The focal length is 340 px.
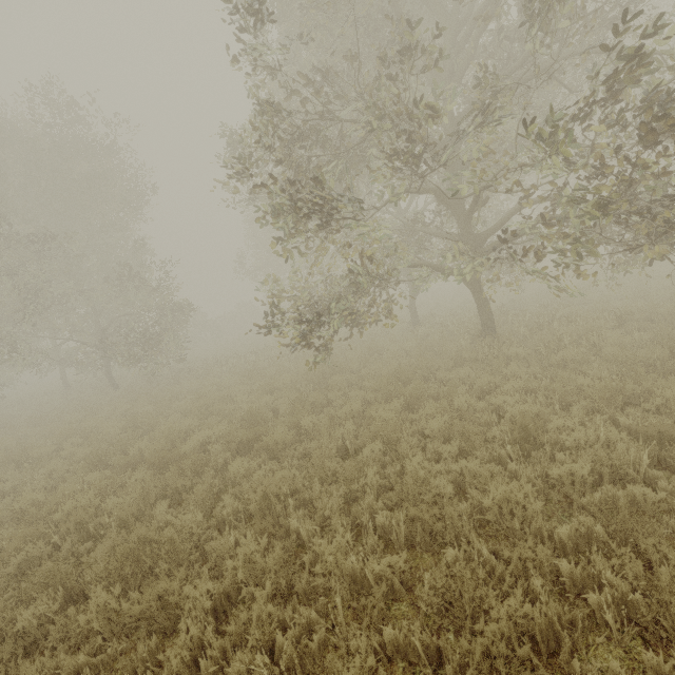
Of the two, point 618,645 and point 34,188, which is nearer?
point 618,645

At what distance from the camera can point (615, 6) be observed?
777 centimetres

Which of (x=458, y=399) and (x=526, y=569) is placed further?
(x=458, y=399)

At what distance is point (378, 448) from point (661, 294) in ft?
40.2

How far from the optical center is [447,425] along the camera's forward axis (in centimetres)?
595

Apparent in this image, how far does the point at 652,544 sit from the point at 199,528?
17.5ft

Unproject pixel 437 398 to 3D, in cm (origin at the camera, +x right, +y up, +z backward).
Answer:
(242, -147, -820)

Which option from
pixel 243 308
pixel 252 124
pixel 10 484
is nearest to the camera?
pixel 252 124

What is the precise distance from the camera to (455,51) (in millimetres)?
9562

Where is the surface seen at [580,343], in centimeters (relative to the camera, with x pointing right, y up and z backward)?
(679, -16, -943)

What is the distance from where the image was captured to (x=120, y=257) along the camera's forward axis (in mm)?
21406

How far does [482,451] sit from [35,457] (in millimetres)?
12186

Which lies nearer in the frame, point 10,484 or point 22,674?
point 22,674

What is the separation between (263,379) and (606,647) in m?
12.2

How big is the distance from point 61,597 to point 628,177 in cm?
987

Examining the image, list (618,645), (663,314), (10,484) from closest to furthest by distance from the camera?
(618,645) → (10,484) → (663,314)

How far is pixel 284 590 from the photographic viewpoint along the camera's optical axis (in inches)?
154

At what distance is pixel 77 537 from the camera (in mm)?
5707

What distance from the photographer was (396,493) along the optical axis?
508 centimetres

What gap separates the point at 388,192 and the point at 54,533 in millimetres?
9148

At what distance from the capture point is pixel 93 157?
49.6 ft

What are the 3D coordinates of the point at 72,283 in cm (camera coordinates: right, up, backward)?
(-1216, 249, -1547)

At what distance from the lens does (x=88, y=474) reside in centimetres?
818
